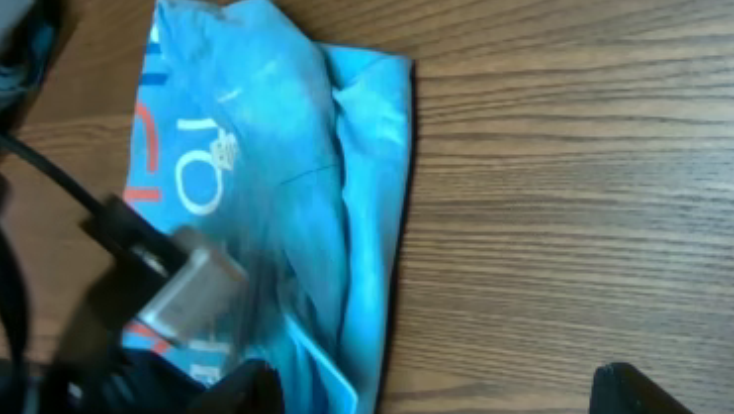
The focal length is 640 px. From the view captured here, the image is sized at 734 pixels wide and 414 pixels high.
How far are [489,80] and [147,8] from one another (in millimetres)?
292

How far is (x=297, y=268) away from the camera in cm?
36.4

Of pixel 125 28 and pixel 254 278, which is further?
pixel 125 28

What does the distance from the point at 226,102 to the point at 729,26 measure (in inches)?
10.39

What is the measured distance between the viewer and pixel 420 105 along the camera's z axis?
0.342m

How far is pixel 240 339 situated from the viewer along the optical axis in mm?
387

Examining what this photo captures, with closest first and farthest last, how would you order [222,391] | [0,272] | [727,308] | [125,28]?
[222,391] < [0,272] < [727,308] < [125,28]

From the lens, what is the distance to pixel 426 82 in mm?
340

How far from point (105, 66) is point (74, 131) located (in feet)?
0.207

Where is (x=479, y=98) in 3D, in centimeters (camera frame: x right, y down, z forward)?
(5.8, -5.6, 32.1)

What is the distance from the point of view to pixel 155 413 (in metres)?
0.268

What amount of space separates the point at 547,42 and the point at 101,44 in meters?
0.370

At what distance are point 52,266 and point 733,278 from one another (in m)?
0.506

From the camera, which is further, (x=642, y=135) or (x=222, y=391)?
(x=642, y=135)

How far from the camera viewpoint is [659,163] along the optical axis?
268 millimetres

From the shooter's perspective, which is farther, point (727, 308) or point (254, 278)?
point (254, 278)

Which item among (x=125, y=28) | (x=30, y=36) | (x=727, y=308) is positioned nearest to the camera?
(x=727, y=308)

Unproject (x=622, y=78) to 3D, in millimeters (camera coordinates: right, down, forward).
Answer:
(116, -58, 277)

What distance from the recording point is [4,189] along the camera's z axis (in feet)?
0.778

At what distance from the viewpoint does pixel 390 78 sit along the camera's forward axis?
33.8cm

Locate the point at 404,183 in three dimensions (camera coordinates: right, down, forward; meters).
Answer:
(0.021, -0.013, 0.343)

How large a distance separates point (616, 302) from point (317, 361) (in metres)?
0.159

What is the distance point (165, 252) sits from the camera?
283 millimetres
